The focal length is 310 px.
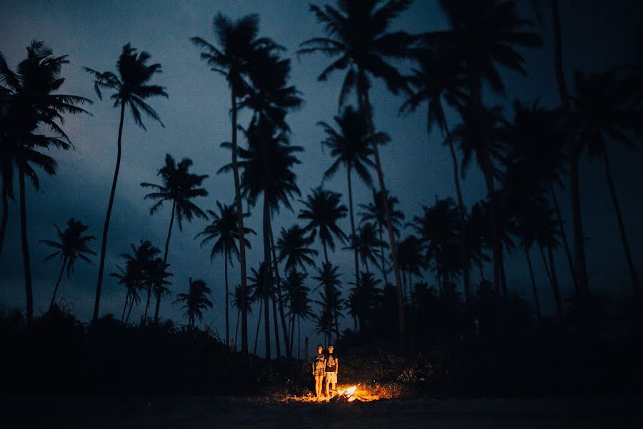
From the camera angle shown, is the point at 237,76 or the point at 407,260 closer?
the point at 237,76

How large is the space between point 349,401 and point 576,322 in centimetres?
820

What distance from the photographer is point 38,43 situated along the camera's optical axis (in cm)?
1650

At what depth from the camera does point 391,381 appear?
1123cm

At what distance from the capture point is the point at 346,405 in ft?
27.2

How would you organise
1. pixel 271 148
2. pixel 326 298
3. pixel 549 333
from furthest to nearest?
pixel 326 298
pixel 271 148
pixel 549 333

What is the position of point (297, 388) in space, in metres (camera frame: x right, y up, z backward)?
(-0.80, -5.84, -10.54)

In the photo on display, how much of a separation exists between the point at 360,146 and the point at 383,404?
19.9 metres

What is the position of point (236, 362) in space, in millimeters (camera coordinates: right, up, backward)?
(-2895, -5044, -10727)

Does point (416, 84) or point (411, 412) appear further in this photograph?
point (416, 84)

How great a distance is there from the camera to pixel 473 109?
1875cm

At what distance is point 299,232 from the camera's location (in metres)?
32.7

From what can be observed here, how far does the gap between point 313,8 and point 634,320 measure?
18700mm

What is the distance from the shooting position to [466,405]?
284 inches

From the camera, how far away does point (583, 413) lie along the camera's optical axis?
5938mm

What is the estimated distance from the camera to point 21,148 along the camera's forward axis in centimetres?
1662

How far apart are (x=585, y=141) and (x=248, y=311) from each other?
1917 inches

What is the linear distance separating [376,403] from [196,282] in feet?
150

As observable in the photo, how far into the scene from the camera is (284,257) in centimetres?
3250

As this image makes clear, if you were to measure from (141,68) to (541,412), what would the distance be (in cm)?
2373

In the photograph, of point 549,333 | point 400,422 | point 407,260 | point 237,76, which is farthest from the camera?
point 407,260

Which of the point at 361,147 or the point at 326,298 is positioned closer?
the point at 361,147

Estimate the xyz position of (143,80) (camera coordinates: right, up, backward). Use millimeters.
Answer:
(-10920, 8206, -19219)
